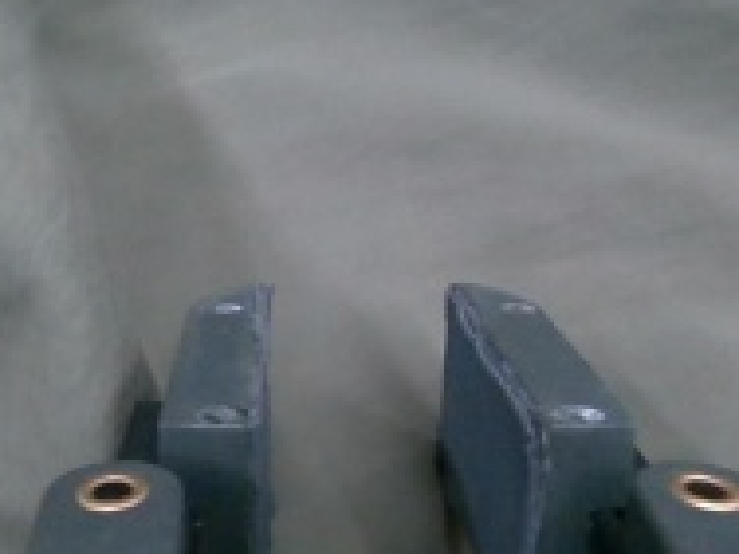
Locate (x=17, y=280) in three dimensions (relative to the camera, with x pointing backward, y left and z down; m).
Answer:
(-0.126, 0.054, 0.001)

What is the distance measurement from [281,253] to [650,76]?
6.6 centimetres

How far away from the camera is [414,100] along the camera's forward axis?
0.153 m

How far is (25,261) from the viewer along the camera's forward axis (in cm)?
12.9

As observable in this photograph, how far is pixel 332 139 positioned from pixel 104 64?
56 millimetres

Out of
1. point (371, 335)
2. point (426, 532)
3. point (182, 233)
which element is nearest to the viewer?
point (426, 532)

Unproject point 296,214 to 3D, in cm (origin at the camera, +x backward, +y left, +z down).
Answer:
(-13.9, 1.2, -1.0)

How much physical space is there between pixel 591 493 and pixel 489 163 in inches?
2.96

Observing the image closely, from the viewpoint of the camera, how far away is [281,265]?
132 mm

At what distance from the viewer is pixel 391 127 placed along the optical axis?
5.90 inches

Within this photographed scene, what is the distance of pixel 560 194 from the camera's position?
0.433 feet

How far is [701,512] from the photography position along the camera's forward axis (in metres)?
0.068

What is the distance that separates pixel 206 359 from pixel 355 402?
3.2 centimetres

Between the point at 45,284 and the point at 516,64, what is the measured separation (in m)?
0.088

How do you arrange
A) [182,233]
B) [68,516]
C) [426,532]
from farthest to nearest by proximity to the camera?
[182,233], [426,532], [68,516]

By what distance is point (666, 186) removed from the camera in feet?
0.414

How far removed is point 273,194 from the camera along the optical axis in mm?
143

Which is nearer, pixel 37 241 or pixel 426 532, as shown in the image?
pixel 426 532

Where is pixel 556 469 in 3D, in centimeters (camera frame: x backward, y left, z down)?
(-7.4, -1.6, 1.6)

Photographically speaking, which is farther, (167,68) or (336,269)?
(167,68)

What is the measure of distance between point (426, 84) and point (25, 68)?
0.268 feet

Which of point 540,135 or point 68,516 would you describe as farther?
point 540,135

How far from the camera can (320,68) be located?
163 millimetres
